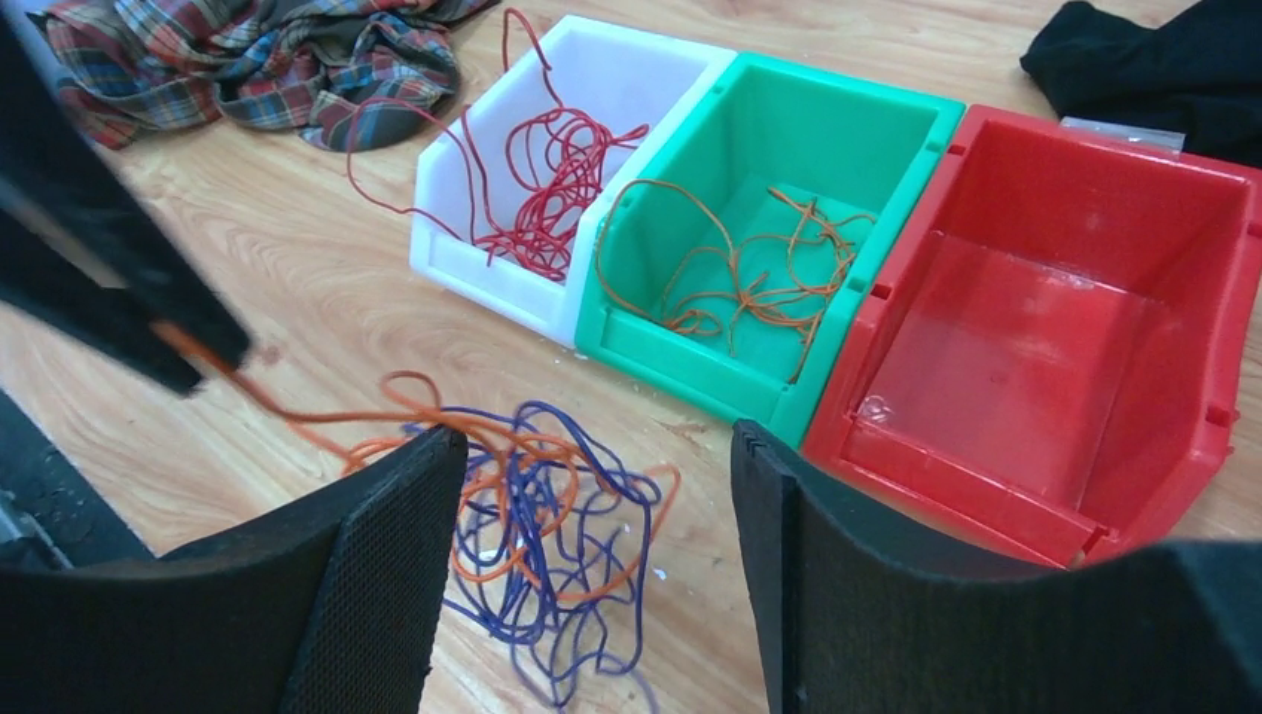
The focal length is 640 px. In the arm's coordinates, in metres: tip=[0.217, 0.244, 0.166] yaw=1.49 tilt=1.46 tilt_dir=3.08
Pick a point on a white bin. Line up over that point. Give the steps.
White bin: pixel (633, 75)
Spot straight below the gripper: (668, 599)
Offset right in the picture: about -0.005 m
Offset up in the picture: about 0.292 m
Picture right, in the arm's axes = (cos(yaw), sin(yaw)) = (cos(1.49), sin(1.49)) = (0.081, 0.997)
Picture up, in the arm's axes = (-sin(yaw), cos(yaw)) = (-0.997, 0.081)
Move = offset right * picture right + offset up * picture up = -0.005 * (0.081, 0.997) + 0.292 * (-0.997, 0.081) = (-0.292, 0.019) m
Goal = tip + move = (0.217, 0.244) + (-0.292, 0.019) = (-0.075, 0.263) m
Distance to move = sqrt((-0.292)^2 + 0.019^2) = 0.293 m
Already lined up (within 0.02 m)? 0.293 >= 0.02, so no
